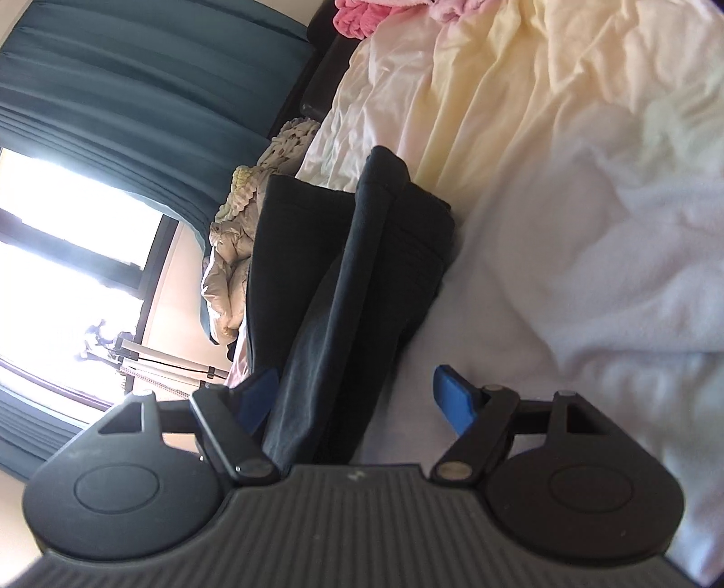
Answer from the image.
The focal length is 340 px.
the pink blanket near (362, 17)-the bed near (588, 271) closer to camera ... bed
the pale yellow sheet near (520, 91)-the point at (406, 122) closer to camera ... pale yellow sheet near (520, 91)
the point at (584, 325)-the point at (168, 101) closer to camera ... point at (584, 325)
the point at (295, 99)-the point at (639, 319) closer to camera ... point at (639, 319)
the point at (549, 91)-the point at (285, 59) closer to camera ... point at (549, 91)
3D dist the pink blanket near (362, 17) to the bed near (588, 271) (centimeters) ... 61.7
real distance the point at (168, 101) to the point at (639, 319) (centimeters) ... 168.7
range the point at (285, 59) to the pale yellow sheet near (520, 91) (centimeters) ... 165.7
